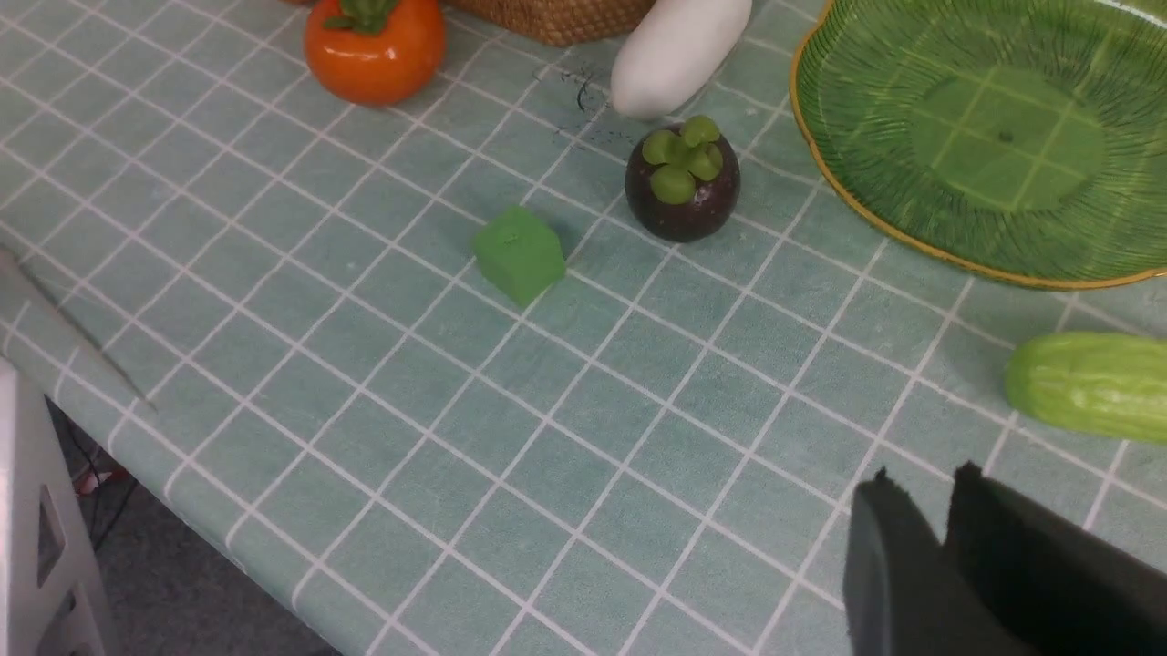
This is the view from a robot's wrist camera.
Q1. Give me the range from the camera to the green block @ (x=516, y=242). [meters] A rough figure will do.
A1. 0.44 m

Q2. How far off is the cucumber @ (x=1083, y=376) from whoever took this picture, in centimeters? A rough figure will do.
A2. 36 cm

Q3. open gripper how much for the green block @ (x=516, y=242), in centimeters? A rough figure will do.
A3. 5 cm

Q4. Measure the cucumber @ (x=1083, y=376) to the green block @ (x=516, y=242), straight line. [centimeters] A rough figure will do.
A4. 27 cm

